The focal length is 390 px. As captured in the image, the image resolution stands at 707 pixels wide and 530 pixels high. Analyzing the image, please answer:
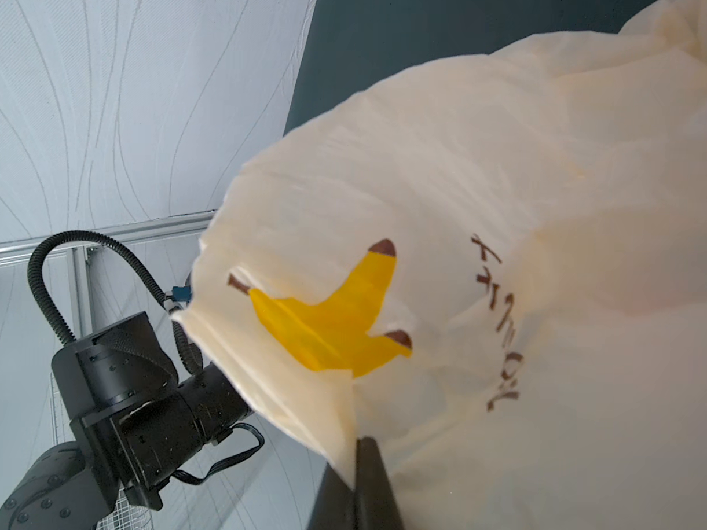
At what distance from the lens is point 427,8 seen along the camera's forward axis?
1.064 feet

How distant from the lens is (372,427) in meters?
0.142

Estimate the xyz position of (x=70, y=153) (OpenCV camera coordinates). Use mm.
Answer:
(-448, -167, 598)

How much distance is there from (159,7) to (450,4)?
364 millimetres

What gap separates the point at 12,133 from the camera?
0.531 metres

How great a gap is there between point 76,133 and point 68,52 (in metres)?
0.140

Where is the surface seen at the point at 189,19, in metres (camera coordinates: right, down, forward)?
(-0.212, -0.298, 0.480)

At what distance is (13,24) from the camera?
411 millimetres

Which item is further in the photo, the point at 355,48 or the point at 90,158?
the point at 90,158

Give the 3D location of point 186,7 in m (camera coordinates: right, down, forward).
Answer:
(-0.209, -0.304, 0.466)

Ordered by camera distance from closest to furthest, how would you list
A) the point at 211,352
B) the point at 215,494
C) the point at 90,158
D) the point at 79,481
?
the point at 211,352
the point at 79,481
the point at 90,158
the point at 215,494

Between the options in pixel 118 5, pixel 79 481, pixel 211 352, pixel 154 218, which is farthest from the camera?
pixel 154 218

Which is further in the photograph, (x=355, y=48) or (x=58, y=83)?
(x=58, y=83)

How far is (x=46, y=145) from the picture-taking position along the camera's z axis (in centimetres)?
57.0

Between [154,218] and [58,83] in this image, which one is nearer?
[58,83]

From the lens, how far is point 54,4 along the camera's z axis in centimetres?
40.9

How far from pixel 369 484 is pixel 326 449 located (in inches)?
0.54

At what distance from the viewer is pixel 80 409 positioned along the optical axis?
0.288m

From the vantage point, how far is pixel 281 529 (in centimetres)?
73.4

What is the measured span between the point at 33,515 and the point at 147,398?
94 millimetres

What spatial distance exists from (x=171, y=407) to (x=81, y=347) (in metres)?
0.082

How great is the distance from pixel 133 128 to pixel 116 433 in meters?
0.477

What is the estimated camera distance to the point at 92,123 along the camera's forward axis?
0.565m
